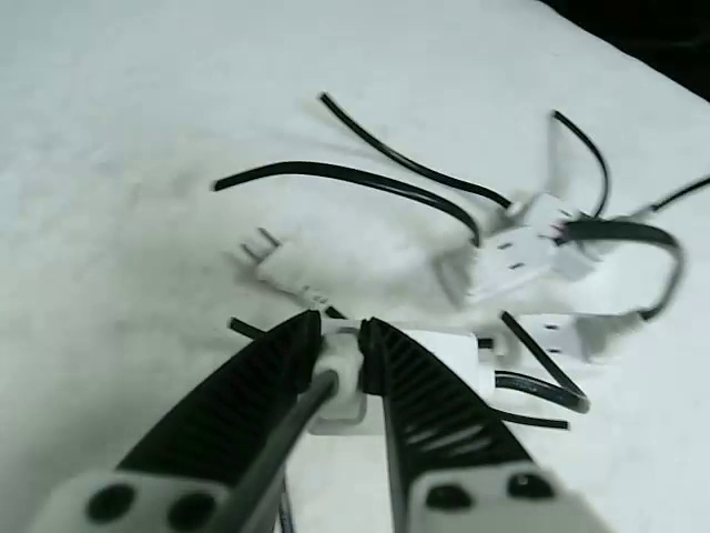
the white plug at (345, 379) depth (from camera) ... 127 millimetres
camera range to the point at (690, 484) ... 240 millimetres
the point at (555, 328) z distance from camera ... 241 millimetres
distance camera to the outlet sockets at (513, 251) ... 248 millimetres
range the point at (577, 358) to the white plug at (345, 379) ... 151 millimetres
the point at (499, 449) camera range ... 88 millimetres
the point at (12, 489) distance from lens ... 199 millimetres
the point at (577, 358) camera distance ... 235 millimetres
